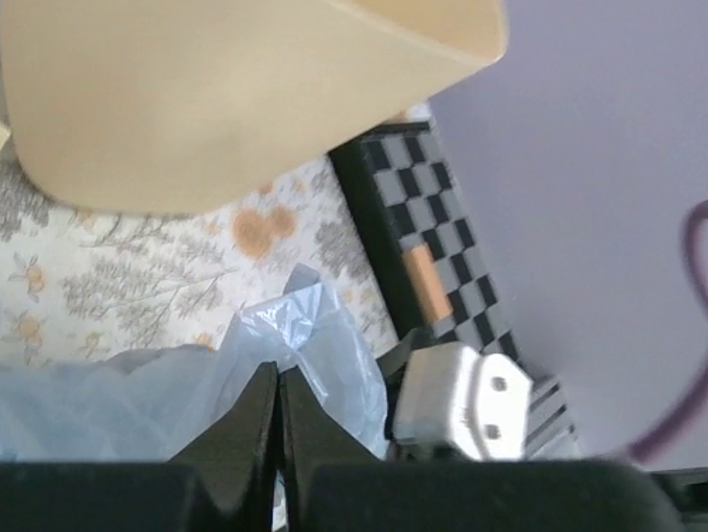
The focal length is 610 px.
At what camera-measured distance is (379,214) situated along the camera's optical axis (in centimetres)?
62.0

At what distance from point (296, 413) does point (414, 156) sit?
60.7cm

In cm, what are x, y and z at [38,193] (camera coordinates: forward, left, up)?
(39.7, 21.6, 5.0)

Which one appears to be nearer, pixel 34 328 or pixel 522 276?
pixel 34 328

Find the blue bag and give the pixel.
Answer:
[40, 396]

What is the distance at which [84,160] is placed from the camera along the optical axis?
35.4cm

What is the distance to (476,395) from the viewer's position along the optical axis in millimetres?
221

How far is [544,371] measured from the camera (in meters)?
0.862

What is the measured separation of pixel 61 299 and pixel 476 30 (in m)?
0.309

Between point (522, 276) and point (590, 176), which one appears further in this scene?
point (522, 276)

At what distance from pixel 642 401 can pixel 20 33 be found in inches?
30.71

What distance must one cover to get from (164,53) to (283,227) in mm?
296

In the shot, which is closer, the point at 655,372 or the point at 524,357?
the point at 655,372

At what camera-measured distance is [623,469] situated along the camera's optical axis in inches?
1.45

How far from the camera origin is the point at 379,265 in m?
0.631

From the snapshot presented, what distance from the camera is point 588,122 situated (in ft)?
2.548

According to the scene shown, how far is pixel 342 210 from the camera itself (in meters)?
0.633

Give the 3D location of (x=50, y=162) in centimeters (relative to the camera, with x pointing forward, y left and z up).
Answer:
(36.6, 19.1, 6.6)

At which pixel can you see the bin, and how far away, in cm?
[226, 72], 27.7 cm
